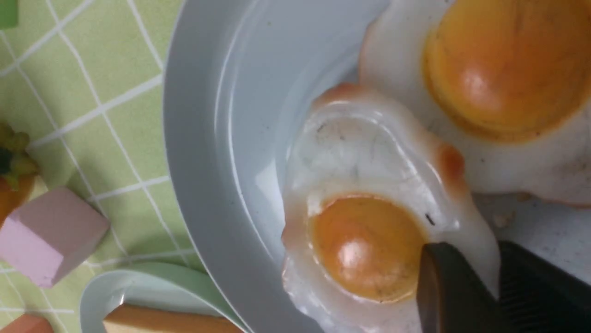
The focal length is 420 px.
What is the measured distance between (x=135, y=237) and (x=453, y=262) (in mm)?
193

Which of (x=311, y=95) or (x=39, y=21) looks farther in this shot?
(x=39, y=21)

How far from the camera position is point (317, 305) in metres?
0.127

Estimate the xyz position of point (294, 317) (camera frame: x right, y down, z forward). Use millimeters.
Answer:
(-4, 60, 174)

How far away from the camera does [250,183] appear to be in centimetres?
16.6

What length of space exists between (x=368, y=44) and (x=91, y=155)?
0.172m

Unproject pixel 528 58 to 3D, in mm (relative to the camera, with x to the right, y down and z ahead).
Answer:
(50, -25, 93)

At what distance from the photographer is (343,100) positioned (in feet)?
0.357

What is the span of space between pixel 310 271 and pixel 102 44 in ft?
0.447

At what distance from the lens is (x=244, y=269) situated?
0.172m

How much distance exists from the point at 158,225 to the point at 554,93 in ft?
0.616

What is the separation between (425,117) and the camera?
0.364 feet

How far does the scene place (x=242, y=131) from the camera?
157 mm

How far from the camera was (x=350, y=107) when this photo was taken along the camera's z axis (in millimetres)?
108

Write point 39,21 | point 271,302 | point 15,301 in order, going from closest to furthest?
1. point 271,302
2. point 39,21
3. point 15,301

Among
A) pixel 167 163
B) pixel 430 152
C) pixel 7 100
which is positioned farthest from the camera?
pixel 7 100

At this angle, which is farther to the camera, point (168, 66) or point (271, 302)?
point (271, 302)

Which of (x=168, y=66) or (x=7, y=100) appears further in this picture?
(x=7, y=100)

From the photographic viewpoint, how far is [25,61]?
0.710 ft

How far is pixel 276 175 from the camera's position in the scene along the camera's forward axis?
16.1 cm

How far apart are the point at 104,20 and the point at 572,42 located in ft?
0.554

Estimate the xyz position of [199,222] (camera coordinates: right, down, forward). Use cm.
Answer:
(-4.1, 1.9, 16.4)
